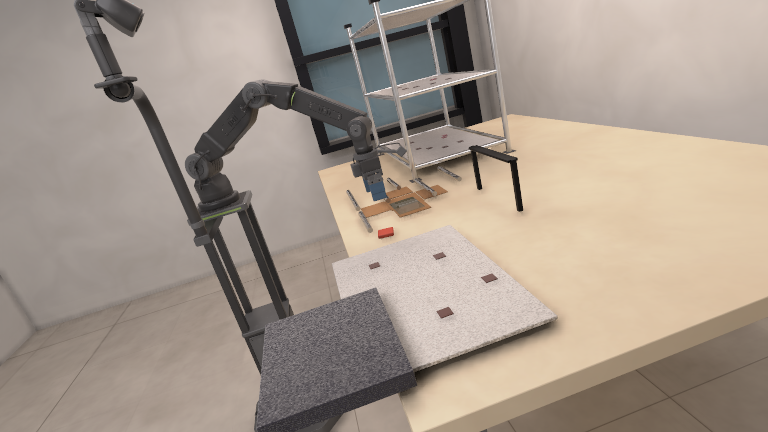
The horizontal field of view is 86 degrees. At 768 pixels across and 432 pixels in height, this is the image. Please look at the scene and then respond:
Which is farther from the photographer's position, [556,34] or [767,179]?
[556,34]

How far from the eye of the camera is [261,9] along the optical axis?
2837mm

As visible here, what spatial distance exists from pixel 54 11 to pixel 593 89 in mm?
3239

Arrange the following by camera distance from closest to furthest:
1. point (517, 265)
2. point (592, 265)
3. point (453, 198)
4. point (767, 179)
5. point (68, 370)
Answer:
point (592, 265)
point (517, 265)
point (767, 179)
point (453, 198)
point (68, 370)

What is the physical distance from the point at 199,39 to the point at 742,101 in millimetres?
2955

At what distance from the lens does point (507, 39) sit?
284.4 cm

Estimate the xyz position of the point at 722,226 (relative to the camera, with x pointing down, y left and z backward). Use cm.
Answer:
(2.1, -69.1, -85.0)

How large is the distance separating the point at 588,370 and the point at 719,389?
1.112 metres

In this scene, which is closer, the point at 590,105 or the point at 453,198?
the point at 453,198

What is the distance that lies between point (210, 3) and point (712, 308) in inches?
122.29

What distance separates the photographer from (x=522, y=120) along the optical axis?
224.9cm

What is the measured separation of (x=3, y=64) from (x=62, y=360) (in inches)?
74.50

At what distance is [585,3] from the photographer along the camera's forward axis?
6.765 feet

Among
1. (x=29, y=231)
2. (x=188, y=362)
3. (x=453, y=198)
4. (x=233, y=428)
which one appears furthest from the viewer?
(x=29, y=231)

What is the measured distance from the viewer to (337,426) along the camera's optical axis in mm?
1573

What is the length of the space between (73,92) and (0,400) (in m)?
1.895

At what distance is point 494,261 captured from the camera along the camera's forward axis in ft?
3.098

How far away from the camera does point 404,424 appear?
1.506 meters

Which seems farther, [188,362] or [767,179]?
[188,362]

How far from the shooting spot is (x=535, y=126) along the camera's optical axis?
6.722 feet

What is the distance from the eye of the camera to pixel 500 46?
2.960 metres

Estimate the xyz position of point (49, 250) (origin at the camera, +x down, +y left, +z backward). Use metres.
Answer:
(0.247, 2.399, -2.986)

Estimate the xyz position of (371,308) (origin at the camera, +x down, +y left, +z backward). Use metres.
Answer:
(0.180, 0.024, -0.810)
